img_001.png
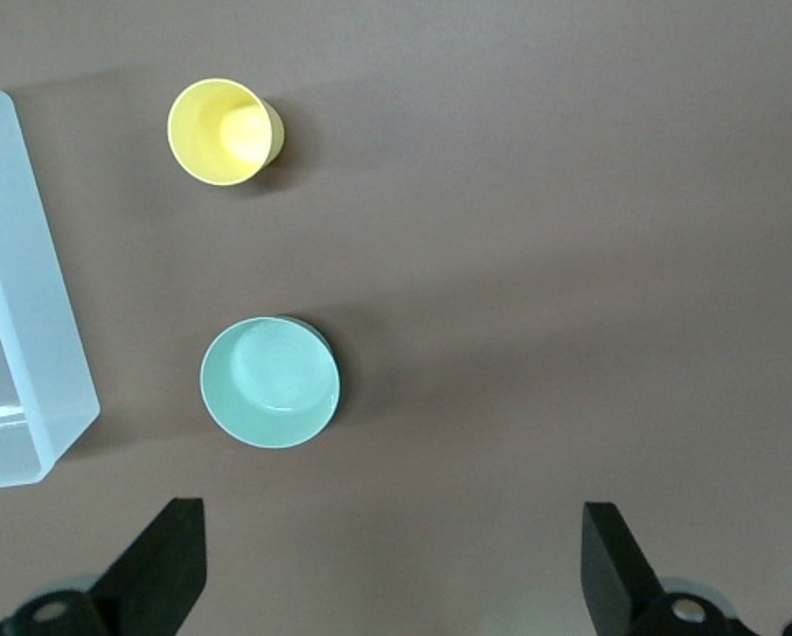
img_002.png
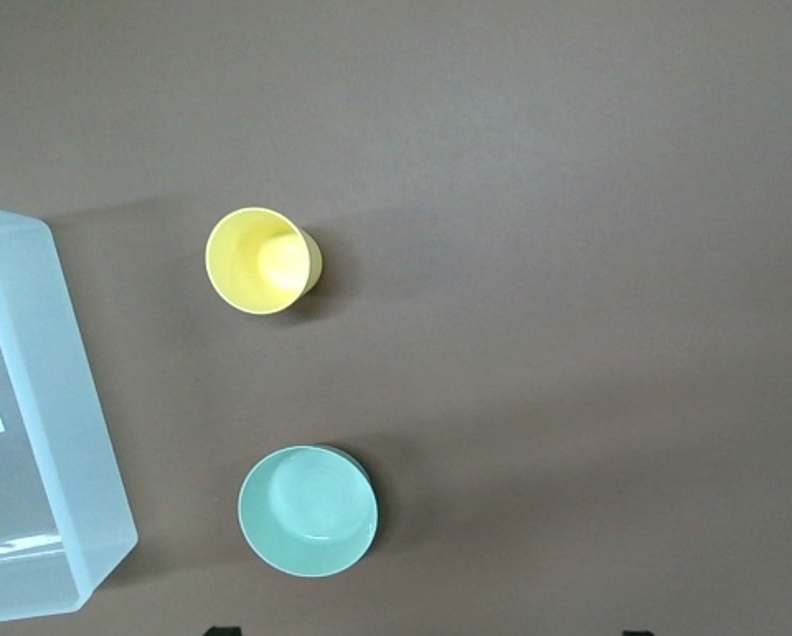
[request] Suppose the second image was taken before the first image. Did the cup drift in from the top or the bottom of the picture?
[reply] The bottom
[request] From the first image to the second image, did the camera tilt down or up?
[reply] Up
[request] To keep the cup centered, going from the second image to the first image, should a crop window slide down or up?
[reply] Up
